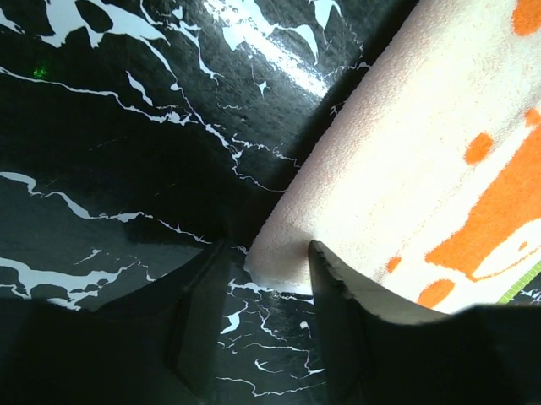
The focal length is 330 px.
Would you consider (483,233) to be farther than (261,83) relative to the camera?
Yes

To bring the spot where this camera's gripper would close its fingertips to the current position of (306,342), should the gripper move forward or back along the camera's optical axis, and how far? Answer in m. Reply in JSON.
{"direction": "forward", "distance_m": 0.064}

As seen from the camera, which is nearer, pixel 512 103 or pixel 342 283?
pixel 342 283

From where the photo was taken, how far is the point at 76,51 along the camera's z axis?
0.097 metres

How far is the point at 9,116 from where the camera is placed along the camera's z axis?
0.100 m

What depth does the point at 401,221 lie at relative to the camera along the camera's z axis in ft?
0.568

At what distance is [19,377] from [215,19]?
107 mm

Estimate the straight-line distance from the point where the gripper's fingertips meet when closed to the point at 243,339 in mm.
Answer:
73

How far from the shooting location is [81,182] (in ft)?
0.383

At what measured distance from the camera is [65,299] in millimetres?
138

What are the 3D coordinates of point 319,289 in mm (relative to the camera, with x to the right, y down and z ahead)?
(15, 26, 102)

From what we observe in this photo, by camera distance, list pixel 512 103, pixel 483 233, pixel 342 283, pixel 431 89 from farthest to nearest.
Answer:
1. pixel 483 233
2. pixel 512 103
3. pixel 431 89
4. pixel 342 283

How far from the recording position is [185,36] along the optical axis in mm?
105

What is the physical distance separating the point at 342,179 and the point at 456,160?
0.233 ft

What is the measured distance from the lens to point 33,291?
0.131 meters

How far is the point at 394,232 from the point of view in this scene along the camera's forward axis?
0.574 ft

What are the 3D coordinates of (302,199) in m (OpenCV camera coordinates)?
(0.013, -0.003, 0.143)

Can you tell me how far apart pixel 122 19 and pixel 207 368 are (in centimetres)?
10.6

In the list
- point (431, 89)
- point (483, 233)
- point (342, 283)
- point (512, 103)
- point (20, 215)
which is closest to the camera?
point (342, 283)

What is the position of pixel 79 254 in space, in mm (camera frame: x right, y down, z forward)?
(-76, 19, 130)

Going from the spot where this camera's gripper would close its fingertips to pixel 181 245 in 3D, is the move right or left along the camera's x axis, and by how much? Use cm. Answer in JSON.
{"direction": "left", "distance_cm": 3.8}

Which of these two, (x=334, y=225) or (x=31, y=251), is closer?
(x=31, y=251)

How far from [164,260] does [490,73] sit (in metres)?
0.167

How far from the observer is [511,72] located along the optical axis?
5.86 inches

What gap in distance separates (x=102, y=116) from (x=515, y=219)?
0.240m

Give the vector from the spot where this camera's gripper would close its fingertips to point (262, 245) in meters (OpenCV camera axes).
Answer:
(-0.002, -0.001, 0.000)

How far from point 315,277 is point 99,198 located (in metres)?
0.084
